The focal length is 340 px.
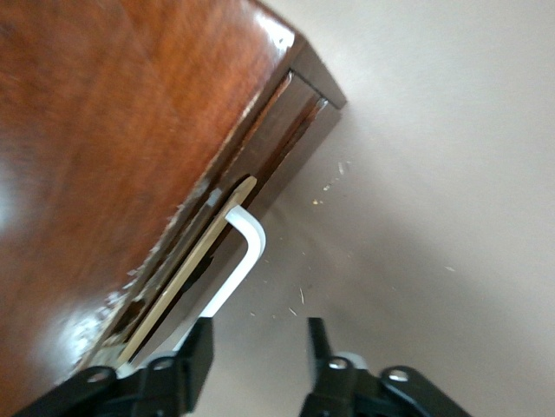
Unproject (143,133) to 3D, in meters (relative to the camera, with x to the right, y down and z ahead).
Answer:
(-0.057, -0.033, 0.140)

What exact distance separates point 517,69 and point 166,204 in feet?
0.99

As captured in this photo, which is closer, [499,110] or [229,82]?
[229,82]

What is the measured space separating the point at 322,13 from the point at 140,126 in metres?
0.24

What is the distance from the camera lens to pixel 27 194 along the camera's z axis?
0.16m

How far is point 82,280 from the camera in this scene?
165 millimetres

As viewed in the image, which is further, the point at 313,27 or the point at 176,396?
the point at 313,27

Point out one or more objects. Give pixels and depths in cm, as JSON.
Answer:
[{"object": "white handle", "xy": [246, 268], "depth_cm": 20.3}]

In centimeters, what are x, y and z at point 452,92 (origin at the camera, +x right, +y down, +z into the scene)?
(15.0, -10.5, 29.1)

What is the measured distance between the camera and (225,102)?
12.8cm

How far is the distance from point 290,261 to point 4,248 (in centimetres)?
24.6

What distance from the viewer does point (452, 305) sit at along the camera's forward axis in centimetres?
32.8

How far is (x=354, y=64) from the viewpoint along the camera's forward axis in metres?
0.31

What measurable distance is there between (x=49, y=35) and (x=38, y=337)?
0.15m

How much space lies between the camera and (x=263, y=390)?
0.41 m

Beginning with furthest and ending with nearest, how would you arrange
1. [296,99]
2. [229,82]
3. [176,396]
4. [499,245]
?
[499,245] > [296,99] > [229,82] > [176,396]

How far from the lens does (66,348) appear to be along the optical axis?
17.8cm

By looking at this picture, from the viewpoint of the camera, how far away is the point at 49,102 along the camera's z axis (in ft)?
0.49
